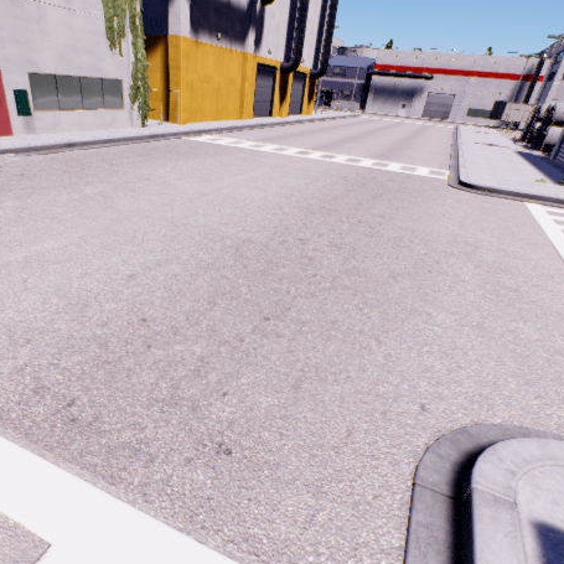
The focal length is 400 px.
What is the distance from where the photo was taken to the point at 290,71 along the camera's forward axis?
42396 mm

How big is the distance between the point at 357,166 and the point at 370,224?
10255mm

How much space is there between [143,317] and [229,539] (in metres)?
3.46

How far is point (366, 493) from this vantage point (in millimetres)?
3405

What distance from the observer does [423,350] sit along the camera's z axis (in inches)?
226

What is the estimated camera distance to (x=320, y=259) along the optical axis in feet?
27.9

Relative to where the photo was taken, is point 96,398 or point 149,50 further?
point 149,50

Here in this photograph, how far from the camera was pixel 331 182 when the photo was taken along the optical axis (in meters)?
16.2

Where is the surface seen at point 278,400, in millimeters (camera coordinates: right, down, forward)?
(-51, 1341, 4339)

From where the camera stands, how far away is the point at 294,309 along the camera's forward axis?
6.36 meters

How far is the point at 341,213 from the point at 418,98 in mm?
86216

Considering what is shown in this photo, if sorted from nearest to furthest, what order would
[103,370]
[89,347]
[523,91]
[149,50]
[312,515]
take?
[312,515] < [103,370] < [89,347] < [149,50] < [523,91]

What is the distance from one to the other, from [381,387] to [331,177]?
13.5m

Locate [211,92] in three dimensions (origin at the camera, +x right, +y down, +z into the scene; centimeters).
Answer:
(-554, -1427, 3151)

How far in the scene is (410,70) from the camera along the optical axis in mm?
86142

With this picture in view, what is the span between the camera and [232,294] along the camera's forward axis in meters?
6.55

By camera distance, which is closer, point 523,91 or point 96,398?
point 96,398

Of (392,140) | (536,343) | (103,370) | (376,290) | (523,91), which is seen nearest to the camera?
(103,370)

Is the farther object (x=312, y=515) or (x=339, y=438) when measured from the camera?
(x=339, y=438)

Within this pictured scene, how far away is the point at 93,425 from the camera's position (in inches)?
142

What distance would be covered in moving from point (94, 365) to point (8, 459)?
1.44 m

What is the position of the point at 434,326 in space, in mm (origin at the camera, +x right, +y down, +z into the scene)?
(2360, 731, 6440)

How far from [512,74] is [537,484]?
95.4 metres
